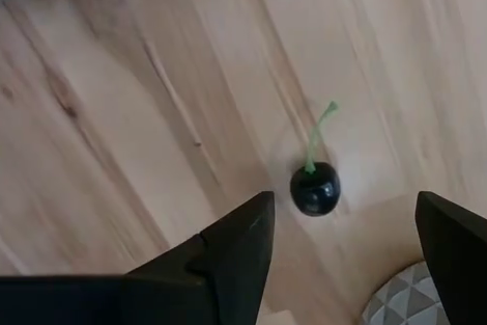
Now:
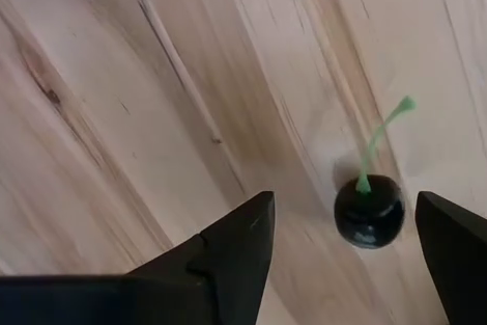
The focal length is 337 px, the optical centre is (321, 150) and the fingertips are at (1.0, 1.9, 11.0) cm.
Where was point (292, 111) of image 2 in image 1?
[252, 119]
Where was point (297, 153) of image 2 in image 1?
[257, 150]
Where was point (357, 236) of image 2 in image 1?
[306, 206]
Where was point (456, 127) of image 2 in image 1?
[367, 126]
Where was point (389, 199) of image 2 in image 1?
[328, 178]
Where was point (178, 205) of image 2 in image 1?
[167, 198]
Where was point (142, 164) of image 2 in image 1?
[139, 165]
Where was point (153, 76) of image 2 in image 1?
[151, 97]
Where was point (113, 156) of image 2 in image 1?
[116, 159]
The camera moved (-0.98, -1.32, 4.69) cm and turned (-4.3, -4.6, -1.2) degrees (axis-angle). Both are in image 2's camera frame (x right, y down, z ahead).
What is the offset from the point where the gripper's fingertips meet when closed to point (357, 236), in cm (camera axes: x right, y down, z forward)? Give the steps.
In image 1: (306, 206)
Lens distortion: small
Without the rotation = (306, 206) rotated by (4.3, 4.6, 1.2) degrees = (332, 180)
Parallax in y = 180 − 236 = -56 px
Pixels from centre = 180 − 150 = 30 px
Depth = (focal length × move down − pixels from centre × move ahead) ÷ parallax = (337 × (-1.32) − 30 × 4.69) ÷ (-56) = (-444.84 − 140.7) ÷ (-56) = -585.54 ÷ (-56) = 10.5 cm
Right of the camera = (x − centre x) × depth ÷ focal length = (357 − 321) × 10.5 ÷ 337 = 1.1 cm
Down from the camera = (y − centre y) × depth ÷ focal length = (236 − 150) × 10.5 ÷ 337 = 2.7 cm
From the fingertips = (right, down, depth) − fingertips = (1.1, 2.7, 10.5) − (1.0, 1.9, 11.0) = (0.1, 0.8, -0.5) cm
Would the fingertips close on that exact spot? yes
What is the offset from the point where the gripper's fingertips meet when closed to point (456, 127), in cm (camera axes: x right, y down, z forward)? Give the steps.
In image 1: (367, 126)
Lens distortion: small
Without the rotation = (367, 126) rotated by (4.3, 4.6, 1.2) degrees = (396, 101)
Parallax in x = 396 − 456 = -60 px
Pixels from centre = 396 − 321 = 75 px
Depth = (focal length × move right − pixels from centre × move ahead) ÷ parallax = (337 × (-0.98) − 75 × 4.69) ÷ (-60) = (-330.26 − 351.75) ÷ (-60) = -682.01 ÷ (-60) = 11.4 cm
Right of the camera = (x − centre x) × depth ÷ focal length = (456 − 321) × 11.4 ÷ 337 = 4.6 cm
Down from the camera = (y − centre y) × depth ÷ focal length = (127 − 150) × 11.4 ÷ 337 = -0.8 cm
From the fingertips = (right, down, depth) − fingertips = (4.6, -0.8, 11.4) − (1.0, 1.9, 11.0) = (3.6, -2.7, 0.4) cm
Would the fingertips close on that exact spot? no
